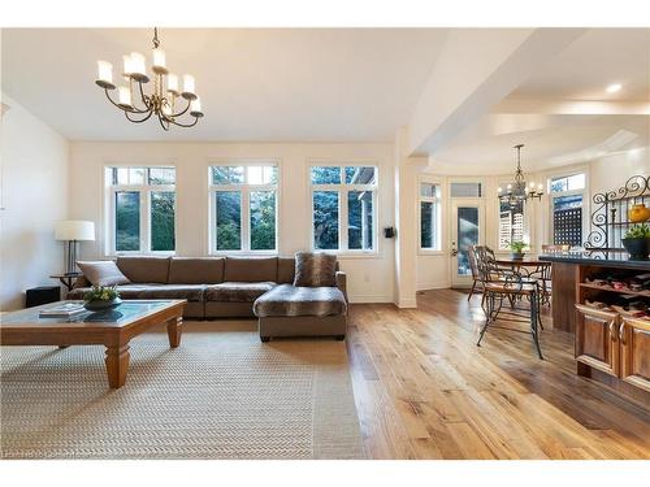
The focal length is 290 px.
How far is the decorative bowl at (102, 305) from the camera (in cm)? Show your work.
Opposite edges: (84, 308), (122, 303)
Real span ≈ 31.5 cm
Span in pixels = sqrt((122 - 84)^2 + (308 - 303)^2) = 38 px
Depth = focal length * real span / span in pixels = 290 * 31.5 / 38 = 240.4 cm
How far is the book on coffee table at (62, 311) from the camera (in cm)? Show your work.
Opposite edges: (39, 313), (86, 309)
Real span ≈ 38.4 cm
Span in pixels = sqrt((86 - 39)^2 + (313 - 309)^2) = 47 px
Depth = focal length * real span / span in pixels = 290 * 38.4 / 47 = 236.9 cm
